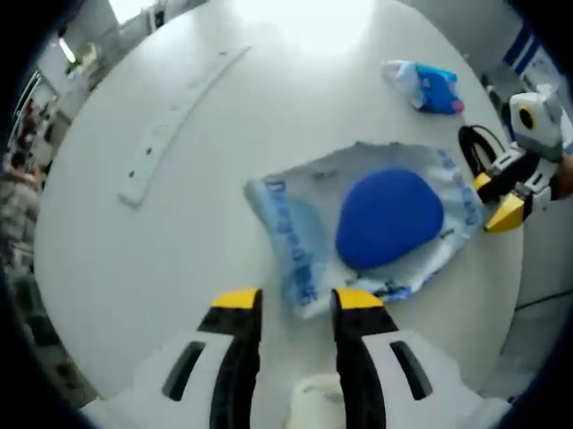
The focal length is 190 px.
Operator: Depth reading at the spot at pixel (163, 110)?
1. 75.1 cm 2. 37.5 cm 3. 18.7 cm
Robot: 3
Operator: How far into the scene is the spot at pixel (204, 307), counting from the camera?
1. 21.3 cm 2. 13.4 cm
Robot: 2
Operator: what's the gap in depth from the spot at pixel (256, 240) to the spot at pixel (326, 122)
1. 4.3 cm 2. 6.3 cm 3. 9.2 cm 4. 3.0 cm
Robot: 4
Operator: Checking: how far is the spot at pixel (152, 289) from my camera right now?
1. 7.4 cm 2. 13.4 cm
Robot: 2
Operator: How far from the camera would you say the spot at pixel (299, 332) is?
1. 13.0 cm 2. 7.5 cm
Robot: 1
